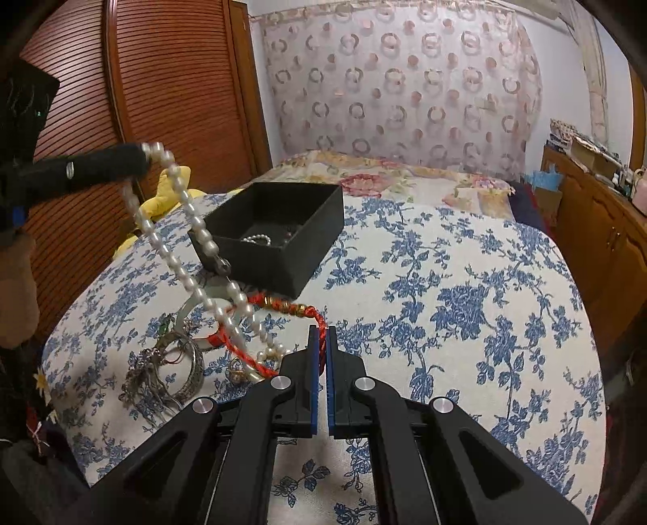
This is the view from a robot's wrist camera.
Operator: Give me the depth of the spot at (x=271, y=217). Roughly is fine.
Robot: 13in from the camera.
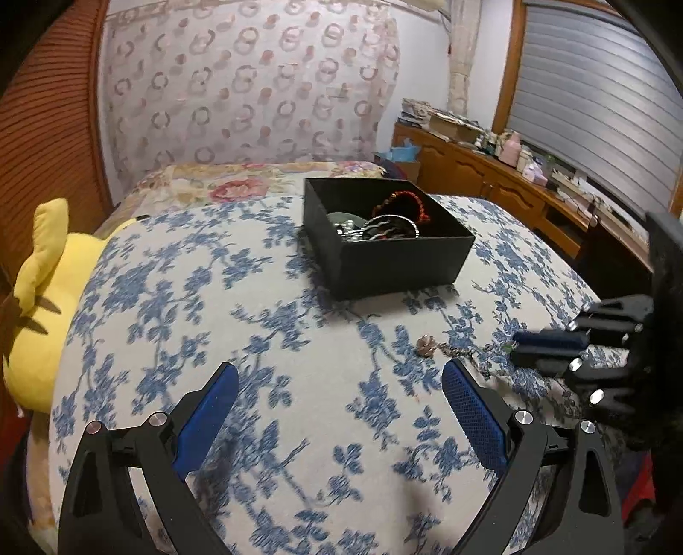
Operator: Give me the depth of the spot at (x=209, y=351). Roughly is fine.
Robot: 6in from the camera.
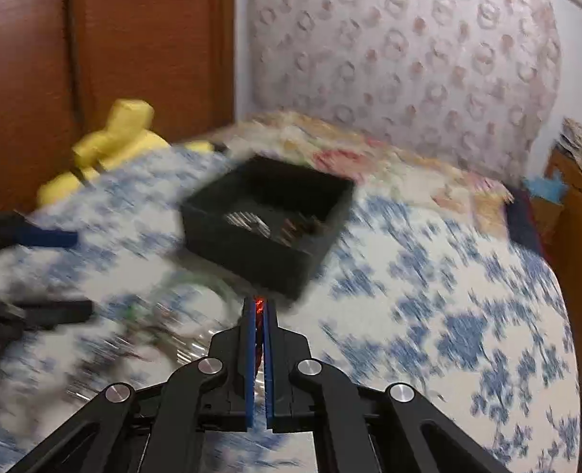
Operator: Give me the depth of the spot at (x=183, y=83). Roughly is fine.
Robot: 42in from the camera.
